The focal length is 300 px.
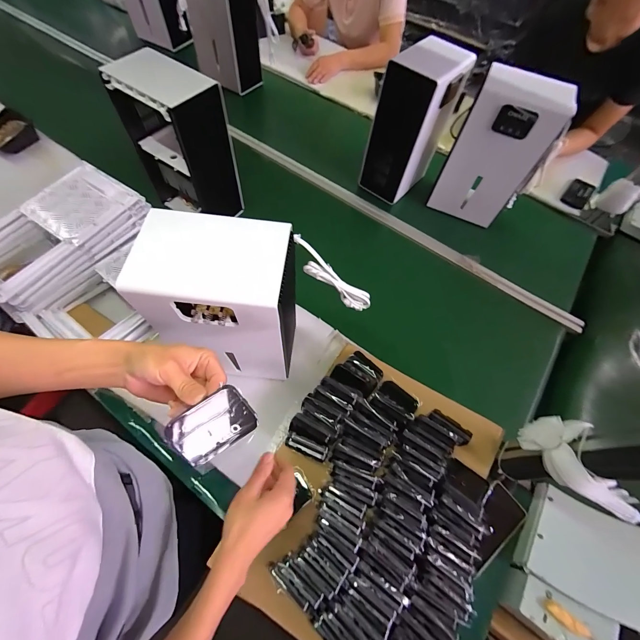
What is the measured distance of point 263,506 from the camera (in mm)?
401

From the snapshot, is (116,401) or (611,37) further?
(611,37)

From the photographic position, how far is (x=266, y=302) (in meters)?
0.379

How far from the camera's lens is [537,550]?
563mm

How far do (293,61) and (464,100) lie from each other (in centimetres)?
74.0

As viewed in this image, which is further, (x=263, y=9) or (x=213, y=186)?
(x=263, y=9)

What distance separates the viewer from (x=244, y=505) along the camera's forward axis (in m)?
0.396

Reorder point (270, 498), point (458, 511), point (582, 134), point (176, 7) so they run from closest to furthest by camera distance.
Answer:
point (270, 498), point (458, 511), point (582, 134), point (176, 7)

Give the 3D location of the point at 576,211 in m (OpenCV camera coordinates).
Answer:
(0.858, -0.361, 1.014)

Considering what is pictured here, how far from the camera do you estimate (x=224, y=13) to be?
1.106 meters

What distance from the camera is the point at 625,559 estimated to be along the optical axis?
0.562 metres

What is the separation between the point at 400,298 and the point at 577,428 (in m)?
0.598

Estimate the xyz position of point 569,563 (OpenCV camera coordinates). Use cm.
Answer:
(46.1, 45.0, 56.1)

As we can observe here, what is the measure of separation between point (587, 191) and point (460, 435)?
3.389 ft

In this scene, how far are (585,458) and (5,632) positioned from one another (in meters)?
0.592

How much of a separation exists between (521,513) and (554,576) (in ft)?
0.328

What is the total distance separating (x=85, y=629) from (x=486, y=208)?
45.57 inches

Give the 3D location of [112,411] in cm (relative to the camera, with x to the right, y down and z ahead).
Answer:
(-43.6, 19.3, 63.7)

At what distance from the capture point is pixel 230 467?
0.601 m

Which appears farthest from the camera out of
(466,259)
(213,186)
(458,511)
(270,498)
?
(466,259)

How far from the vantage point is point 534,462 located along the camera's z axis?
1.698 ft

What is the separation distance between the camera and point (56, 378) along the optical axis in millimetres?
343
